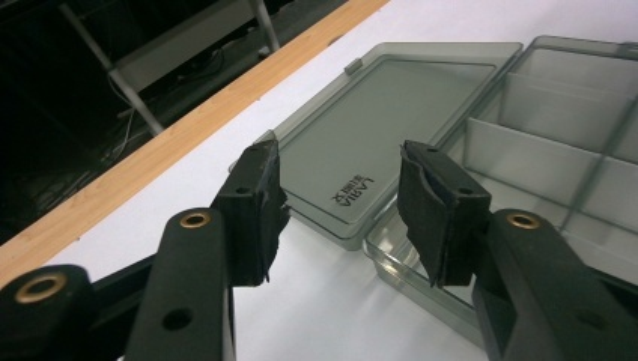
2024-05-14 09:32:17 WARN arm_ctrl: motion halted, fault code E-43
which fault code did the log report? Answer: The log reported fault code E-43.
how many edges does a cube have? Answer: 12 edges
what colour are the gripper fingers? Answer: Black
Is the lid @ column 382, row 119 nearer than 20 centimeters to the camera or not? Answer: no
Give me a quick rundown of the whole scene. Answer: Two gripper fingers reach in from the bottom of the frame over a white surface with a wooden edge. Beyond them is an open, see-through plastic case with dividers, its lid folded out flat to the left. The area past the table edge is dark, with some cables and a metal frame visible.
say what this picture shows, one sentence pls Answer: A wrist-camera view of a two-finger gripper in front of an open, translucent compartment box on a white tabletop.
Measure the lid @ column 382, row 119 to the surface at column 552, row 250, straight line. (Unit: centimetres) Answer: Around 20.8 centimeters, point to point.
